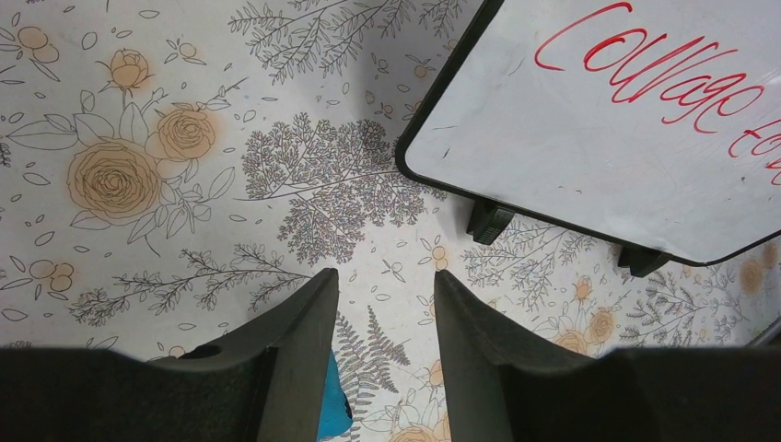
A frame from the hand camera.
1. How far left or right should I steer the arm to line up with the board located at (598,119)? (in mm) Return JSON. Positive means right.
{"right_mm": 108}
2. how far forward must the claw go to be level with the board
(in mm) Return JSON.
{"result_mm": 90}
